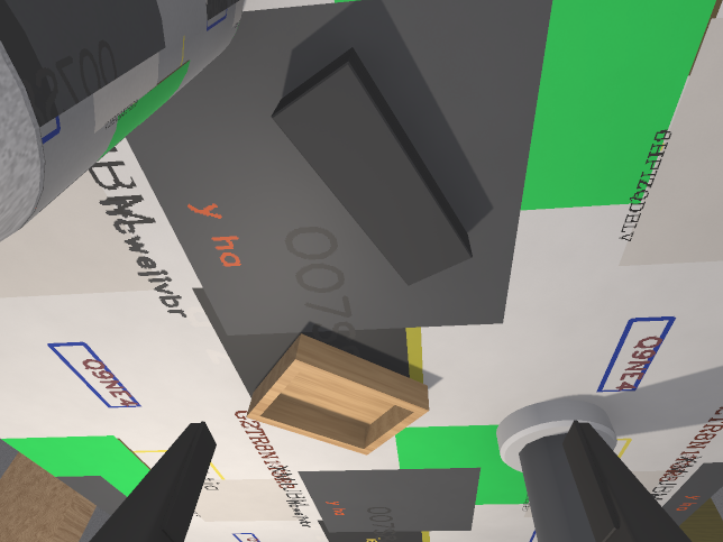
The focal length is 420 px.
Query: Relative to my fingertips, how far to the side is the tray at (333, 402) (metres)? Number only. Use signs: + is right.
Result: -0.041
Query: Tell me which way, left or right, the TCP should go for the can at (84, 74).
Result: left
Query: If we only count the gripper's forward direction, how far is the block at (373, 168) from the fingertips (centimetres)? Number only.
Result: 9.3
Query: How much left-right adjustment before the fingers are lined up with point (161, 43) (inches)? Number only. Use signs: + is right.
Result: -2.0
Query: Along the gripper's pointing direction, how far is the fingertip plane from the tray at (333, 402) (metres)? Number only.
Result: 0.120
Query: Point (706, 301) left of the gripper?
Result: no
